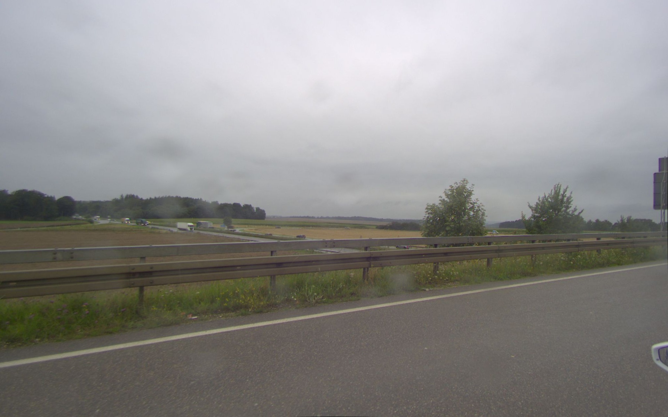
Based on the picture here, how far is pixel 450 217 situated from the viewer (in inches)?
625

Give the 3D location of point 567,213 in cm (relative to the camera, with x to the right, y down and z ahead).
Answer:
(1758, 19, 2605)

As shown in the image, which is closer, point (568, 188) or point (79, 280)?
point (568, 188)

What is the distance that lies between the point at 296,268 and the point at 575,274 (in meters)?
7.00

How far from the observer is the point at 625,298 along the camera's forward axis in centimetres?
614

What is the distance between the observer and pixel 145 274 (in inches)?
1974

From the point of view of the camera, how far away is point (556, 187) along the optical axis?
2747 centimetres

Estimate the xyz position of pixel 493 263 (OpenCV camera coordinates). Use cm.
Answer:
(418, 135, 914)

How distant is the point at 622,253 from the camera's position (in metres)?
12.2

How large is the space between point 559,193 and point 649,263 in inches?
729

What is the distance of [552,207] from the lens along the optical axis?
26.4 metres

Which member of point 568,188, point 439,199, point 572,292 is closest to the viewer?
point 572,292

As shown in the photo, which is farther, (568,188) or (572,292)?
(568,188)

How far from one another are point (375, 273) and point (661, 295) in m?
5.25

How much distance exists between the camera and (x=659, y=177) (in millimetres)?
22774

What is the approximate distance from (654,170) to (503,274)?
76.4ft

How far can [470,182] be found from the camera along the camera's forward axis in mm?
16251

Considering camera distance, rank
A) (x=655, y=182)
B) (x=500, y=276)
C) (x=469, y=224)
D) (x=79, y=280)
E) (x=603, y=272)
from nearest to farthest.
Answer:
(x=500, y=276)
(x=603, y=272)
(x=469, y=224)
(x=655, y=182)
(x=79, y=280)

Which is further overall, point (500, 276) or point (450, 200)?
point (450, 200)

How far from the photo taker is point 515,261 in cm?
971

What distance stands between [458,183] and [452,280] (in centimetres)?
948

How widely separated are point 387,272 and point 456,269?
217 cm

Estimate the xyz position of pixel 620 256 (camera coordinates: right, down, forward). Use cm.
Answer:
(966, 148, 1165)
